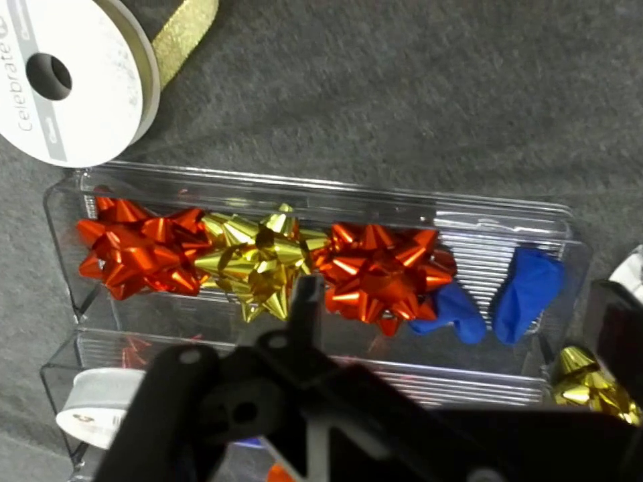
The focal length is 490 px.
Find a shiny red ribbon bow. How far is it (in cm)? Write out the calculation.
Location: (146, 246)
Edge pixels: (86, 245), (195, 258)
Size in pixels = √((195 − 86)² + (258 − 245)²) = 110 px
True size ≈ 5.3 cm
Distance from the camera = focal length × true size / size in pixels = 490 × 5.3 / 110 = 23.6 cm
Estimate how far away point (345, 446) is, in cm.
9.7
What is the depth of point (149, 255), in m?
0.244
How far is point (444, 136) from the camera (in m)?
0.233
